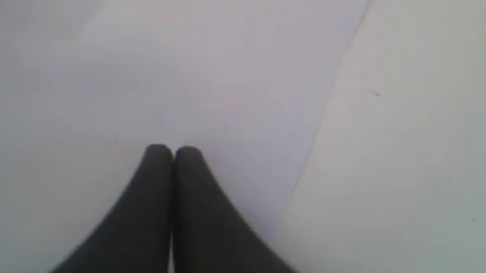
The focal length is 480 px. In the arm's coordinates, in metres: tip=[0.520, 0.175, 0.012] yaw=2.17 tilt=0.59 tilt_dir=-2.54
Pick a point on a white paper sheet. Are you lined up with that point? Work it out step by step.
White paper sheet: pixel (192, 16)
Where the gripper would land: (177, 206)
Gap right in the picture ≈ 0.005 m
Gap up in the picture ≈ 0.055 m
Picture right, in the arm's axes = (cos(yaw), sin(yaw)) = (cos(2.17), sin(2.17)) = (-0.564, 0.826)
Picture up, in the arm's axes = (-sin(yaw), cos(yaw)) = (-0.826, -0.564)
Move = gap right * picture right + gap up * picture up = 0.005 * (-0.564, 0.826) + 0.055 * (-0.826, -0.564) = (-0.048, -0.027) m
Goal = tip + move = (0.520, 0.175) + (-0.048, -0.027) = (0.472, 0.148) m
Length of the move = sqrt((-0.048)^2 + (-0.027)^2) = 0.055 m
Lined up (within 0.02 m)? 0.055 >= 0.02, so no
